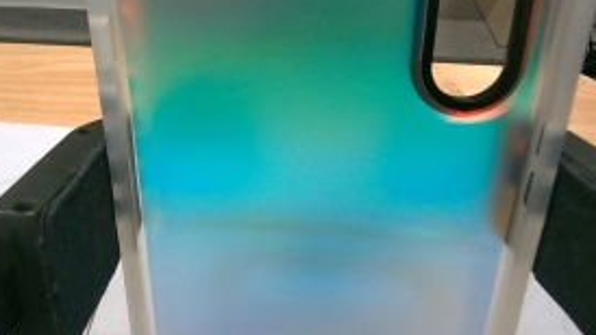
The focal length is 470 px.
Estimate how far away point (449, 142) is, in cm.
7.7
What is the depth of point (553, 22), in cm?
6.4
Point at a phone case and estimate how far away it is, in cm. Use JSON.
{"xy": [325, 146], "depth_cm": 7.8}
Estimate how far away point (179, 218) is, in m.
0.083
